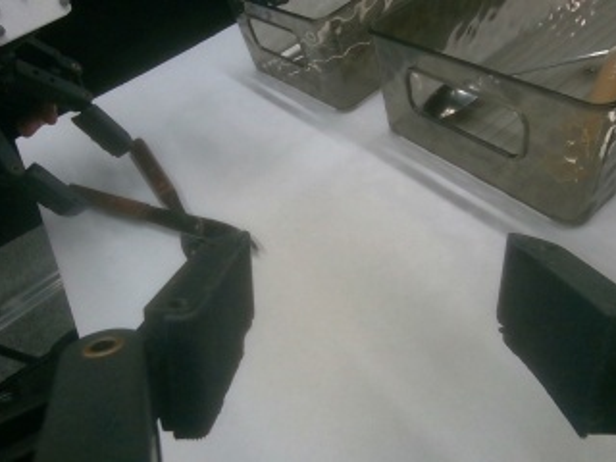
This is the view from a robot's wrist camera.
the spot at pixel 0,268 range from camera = 1.45 m
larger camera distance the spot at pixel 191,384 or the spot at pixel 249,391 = the spot at pixel 249,391
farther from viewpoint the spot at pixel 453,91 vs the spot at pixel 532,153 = the spot at pixel 453,91
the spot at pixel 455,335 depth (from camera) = 0.19 m
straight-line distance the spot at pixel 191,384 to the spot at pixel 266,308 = 0.17 m
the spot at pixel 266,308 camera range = 0.24 m
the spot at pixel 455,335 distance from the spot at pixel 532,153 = 0.10 m
